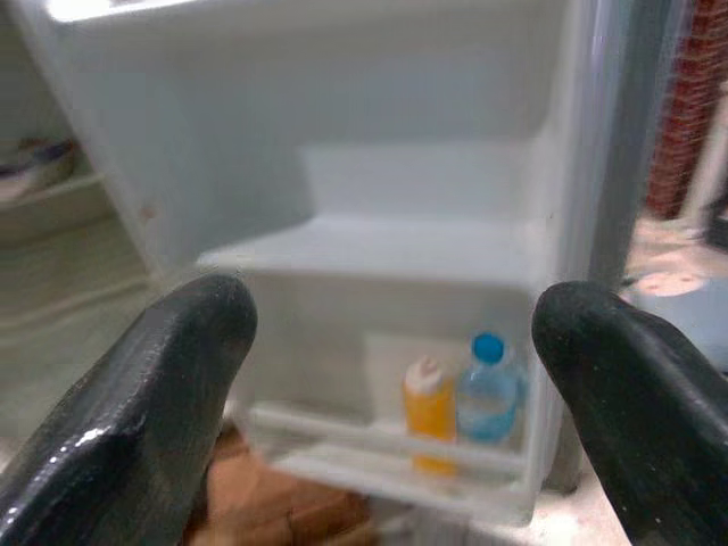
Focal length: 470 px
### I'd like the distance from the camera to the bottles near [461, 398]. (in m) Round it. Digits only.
0.46

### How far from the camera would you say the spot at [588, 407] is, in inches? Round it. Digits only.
3

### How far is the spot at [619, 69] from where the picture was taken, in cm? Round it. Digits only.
25

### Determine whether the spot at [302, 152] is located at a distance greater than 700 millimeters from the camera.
No.

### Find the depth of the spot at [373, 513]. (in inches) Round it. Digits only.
33

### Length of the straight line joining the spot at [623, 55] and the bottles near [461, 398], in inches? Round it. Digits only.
13

